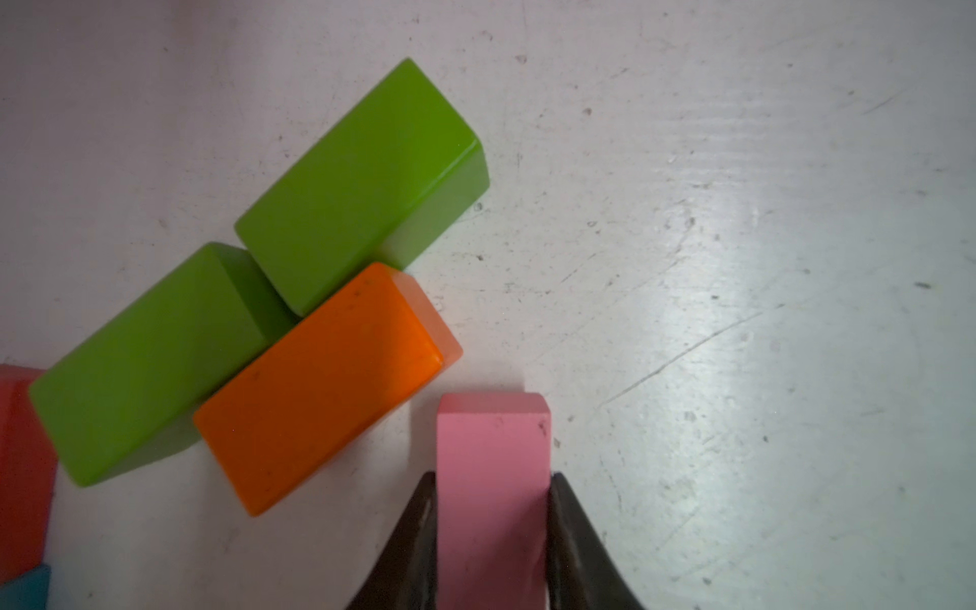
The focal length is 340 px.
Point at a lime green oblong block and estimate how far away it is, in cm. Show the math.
Pixel: (391, 176)
Edges: (275, 287), (457, 113)
Size in pixels = sqrt((457 - 275)^2 + (287 - 113)^2) = 252 px
Actual size: about 5.9 cm
Depth = focal length * actual size / size in pixels = 340 * 5.9 / 252 = 8.0 cm
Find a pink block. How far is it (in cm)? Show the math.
Pixel: (493, 426)
Edges: (438, 500), (546, 502)
Size in pixels = sqrt((546 - 438)^2 + (502 - 500)^2) = 108 px
Actual size: about 2.7 cm
Depth = focal length * actual size / size in pixels = 340 * 2.7 / 108 = 8.5 cm
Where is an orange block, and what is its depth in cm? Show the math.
Pixel: (374, 344)
Edges: (284, 336), (360, 432)
Size in pixels = sqrt((360 - 284)^2 + (432 - 336)^2) = 122 px
Actual size: about 2.9 cm
Depth = focal length * actual size / size in pixels = 340 * 2.9 / 122 = 8.1 cm
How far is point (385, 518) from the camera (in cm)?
10.7
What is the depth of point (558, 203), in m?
0.108
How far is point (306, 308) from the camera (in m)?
0.083
